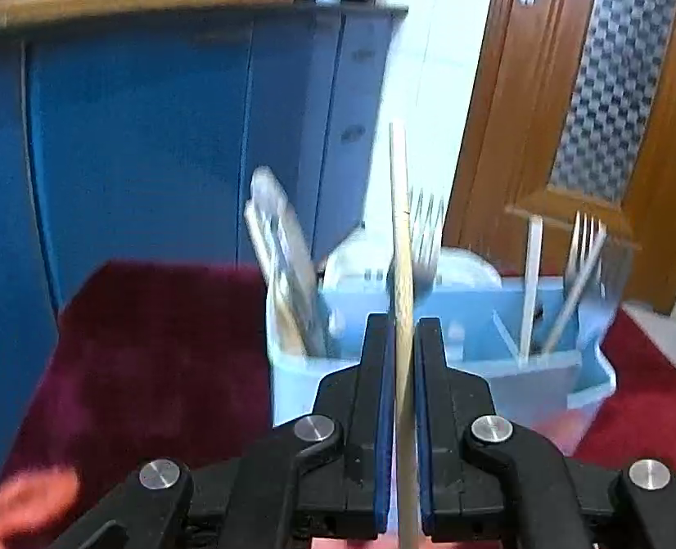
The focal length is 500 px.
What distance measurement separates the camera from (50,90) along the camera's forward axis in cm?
50.1

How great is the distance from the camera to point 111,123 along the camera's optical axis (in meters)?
0.619

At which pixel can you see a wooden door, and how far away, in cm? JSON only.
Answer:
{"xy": [642, 2], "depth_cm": 110.7}

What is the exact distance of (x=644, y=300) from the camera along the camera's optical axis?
1.512 metres

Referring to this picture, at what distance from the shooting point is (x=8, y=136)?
472 millimetres

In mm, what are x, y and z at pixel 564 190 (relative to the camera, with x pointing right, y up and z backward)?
(725, 261, -1486)

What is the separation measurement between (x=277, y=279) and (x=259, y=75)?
0.777 meters

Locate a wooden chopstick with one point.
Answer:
[399,215]

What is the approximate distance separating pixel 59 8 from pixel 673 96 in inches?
60.27

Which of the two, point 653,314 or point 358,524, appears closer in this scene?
point 358,524

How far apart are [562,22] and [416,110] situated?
0.556 m

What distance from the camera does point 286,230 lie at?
0.795 ft

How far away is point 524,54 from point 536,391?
139.1cm

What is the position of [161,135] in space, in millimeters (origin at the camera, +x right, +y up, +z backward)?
(-277, 204, -723)

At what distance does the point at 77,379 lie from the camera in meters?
0.352

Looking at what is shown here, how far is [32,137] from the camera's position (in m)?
0.506

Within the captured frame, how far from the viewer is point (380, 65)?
4.785 ft

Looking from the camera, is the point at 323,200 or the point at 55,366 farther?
the point at 323,200

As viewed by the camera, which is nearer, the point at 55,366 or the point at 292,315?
the point at 292,315
